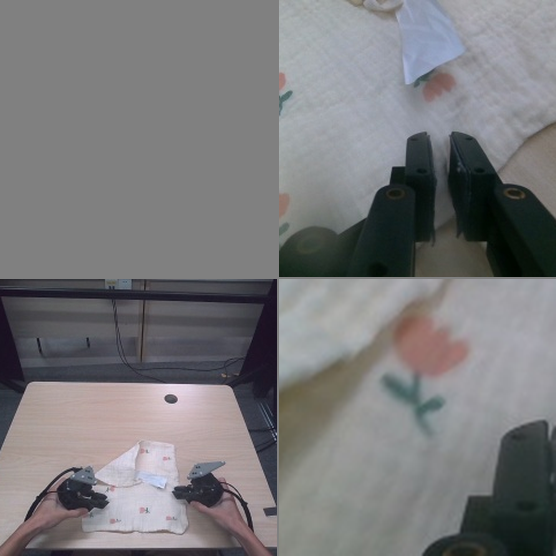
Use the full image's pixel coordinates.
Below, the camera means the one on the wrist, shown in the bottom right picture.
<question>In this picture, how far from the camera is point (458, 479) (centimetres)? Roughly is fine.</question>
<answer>12 cm</answer>
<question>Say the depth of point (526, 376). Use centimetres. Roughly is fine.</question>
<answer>13 cm</answer>
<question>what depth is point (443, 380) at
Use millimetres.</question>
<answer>131 mm</answer>
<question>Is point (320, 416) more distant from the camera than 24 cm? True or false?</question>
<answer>false</answer>
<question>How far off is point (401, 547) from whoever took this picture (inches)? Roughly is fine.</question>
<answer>5 in</answer>
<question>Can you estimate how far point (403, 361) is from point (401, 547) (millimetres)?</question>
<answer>44 mm</answer>
